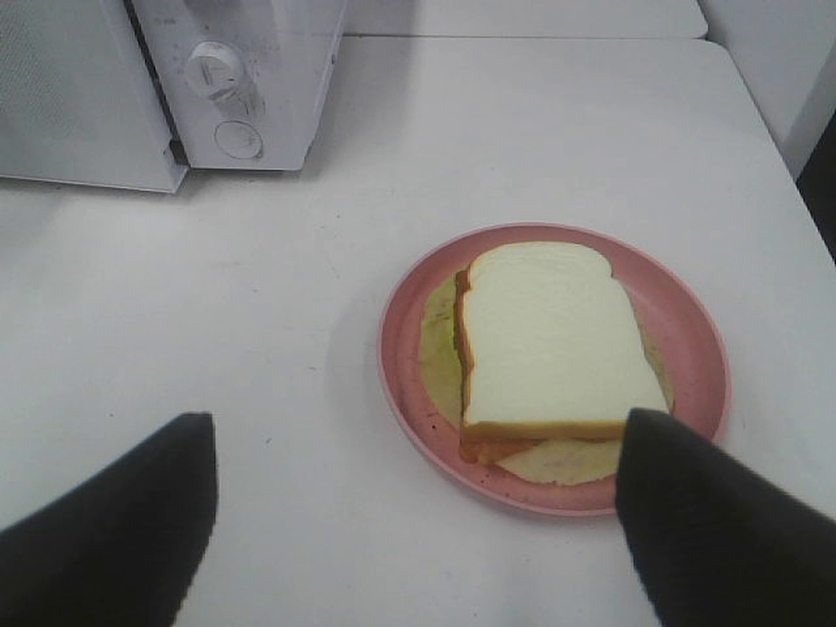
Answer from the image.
forward TCP travel left to the round pink plate near x=412, y=372:
265 mm
the sandwich near x=554, y=348 side relative to gripper (left/right):
Right
depth reading for the sandwich near x=554, y=348:
371 mm
